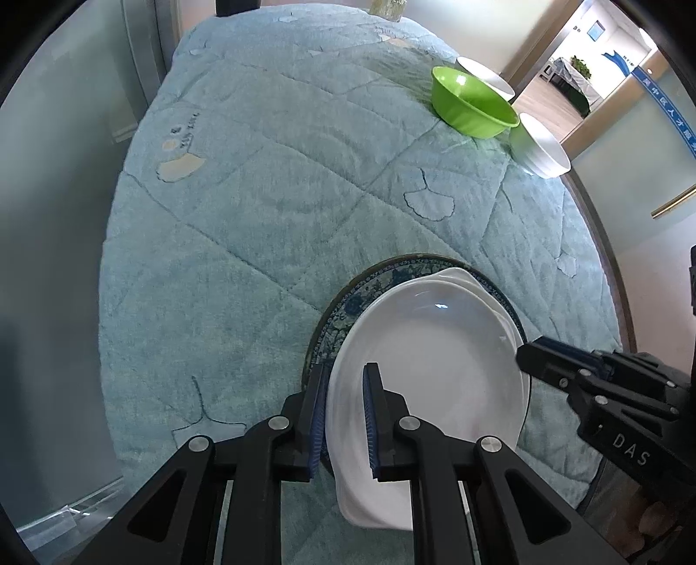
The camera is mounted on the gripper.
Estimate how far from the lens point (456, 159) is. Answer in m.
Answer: Roughly 0.242 metres
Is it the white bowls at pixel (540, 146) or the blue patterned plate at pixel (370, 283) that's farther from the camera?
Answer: The white bowls
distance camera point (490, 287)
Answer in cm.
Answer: Roughly 18.6 centimetres
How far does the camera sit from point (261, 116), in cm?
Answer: Roughly 20.8 centimetres
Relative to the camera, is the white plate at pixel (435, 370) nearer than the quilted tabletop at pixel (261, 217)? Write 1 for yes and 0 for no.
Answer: 1
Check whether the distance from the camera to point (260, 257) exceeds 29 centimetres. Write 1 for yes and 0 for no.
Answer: 0
